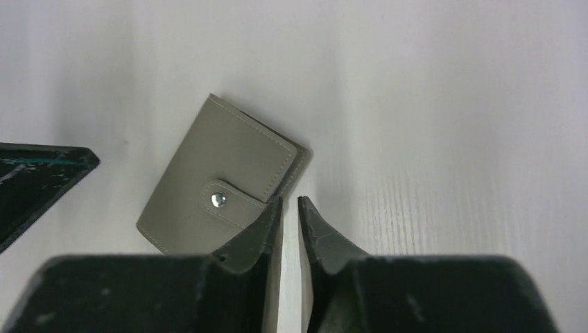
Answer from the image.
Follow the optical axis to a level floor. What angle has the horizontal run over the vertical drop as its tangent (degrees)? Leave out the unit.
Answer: 10
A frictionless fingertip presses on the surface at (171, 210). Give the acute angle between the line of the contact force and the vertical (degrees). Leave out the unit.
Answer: 9
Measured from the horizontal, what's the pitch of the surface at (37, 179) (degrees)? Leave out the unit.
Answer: 68
